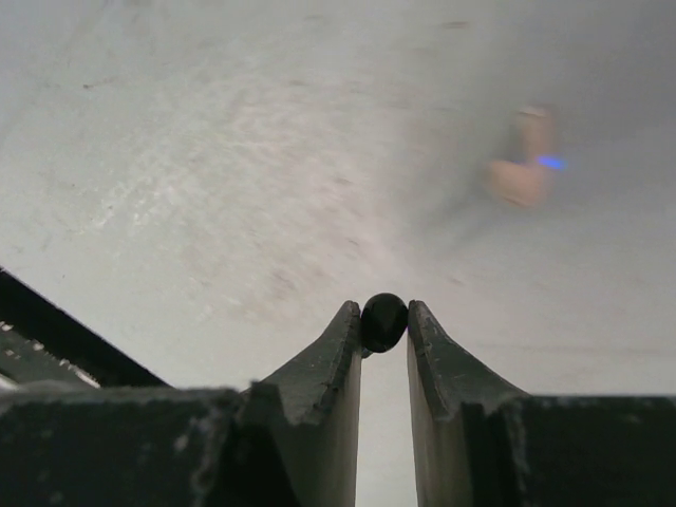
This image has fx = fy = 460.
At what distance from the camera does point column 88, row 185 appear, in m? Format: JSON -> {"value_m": 0.187}
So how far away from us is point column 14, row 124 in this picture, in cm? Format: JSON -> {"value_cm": 17.7}
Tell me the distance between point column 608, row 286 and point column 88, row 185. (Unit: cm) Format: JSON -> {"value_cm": 20.6}
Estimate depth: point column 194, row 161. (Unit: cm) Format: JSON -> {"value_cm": 17.0}
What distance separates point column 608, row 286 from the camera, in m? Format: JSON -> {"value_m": 0.165}
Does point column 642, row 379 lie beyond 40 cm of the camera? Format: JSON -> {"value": false}
